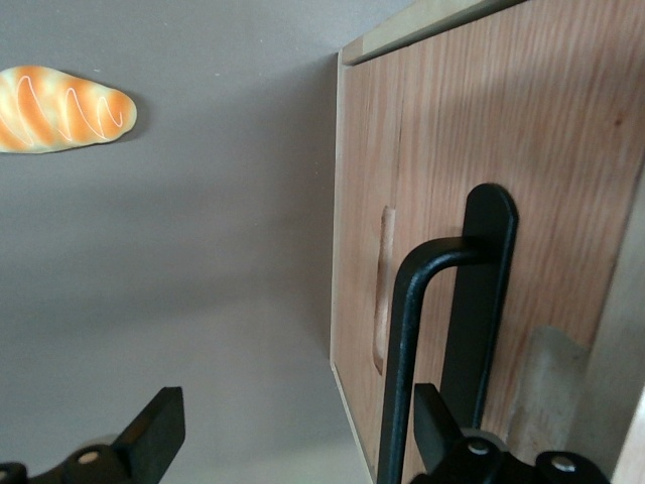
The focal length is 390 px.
How far would I have to move to get from the slim black bar handle at (x=402, y=343) to the surface at (x=161, y=445) in a straight line? Use centimeters. Digits only. 9.2
Compute the depth of the slim black bar handle at (x=402, y=343) in camera coordinates. Use centimeters. Digits only. 15.3
Depth of the surface at (x=161, y=445) from the viewer? Use centimeters. Digits only. 12.7
Which has the larger distance to the camera, the surface at (x=487, y=112) or the surface at (x=454, y=27)? surface at (x=454, y=27)
The surface at (x=225, y=249) is how far from the surface at (x=393, y=460)? Use centimeters. Digits only. 27.3
